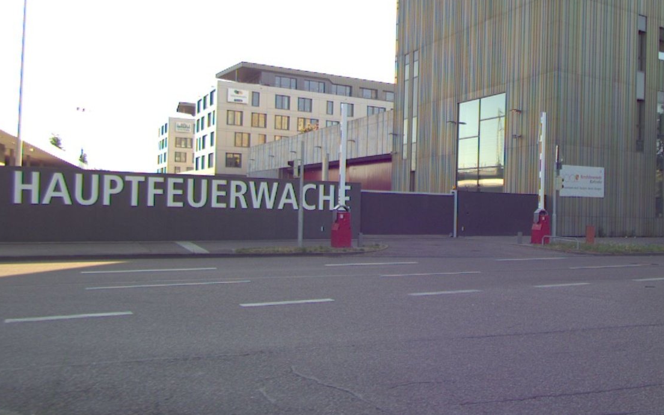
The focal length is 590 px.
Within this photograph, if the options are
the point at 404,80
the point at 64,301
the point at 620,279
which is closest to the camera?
the point at 64,301

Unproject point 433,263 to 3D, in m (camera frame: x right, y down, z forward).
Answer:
(2.78, 1.45, 15.92)

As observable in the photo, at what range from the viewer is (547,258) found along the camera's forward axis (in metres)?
17.8

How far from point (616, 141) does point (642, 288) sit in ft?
81.1

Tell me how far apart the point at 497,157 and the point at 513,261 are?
81.5 ft

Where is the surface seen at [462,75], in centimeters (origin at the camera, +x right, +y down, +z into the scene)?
(854, -829, 3772)

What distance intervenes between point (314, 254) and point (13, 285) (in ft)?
29.9

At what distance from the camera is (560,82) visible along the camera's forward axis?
100 ft

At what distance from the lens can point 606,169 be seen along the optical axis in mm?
32107

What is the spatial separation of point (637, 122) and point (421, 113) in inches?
582

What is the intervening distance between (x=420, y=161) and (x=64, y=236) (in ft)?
86.2

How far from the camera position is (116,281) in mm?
11893

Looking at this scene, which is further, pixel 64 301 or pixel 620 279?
pixel 620 279

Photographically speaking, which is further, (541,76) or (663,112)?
(663,112)

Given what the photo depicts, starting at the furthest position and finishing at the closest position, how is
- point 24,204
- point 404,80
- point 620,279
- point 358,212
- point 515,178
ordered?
point 404,80, point 515,178, point 358,212, point 24,204, point 620,279

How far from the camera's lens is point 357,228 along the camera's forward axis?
26.6 metres

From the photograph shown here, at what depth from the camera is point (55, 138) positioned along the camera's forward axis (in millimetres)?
79471

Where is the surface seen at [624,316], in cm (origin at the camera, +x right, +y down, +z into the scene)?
(408, 146, 784)

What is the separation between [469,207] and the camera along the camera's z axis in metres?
28.8

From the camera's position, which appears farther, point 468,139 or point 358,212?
point 468,139

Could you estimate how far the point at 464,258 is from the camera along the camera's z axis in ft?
56.9

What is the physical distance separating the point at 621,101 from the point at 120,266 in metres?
29.0

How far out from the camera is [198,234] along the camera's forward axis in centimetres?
2318
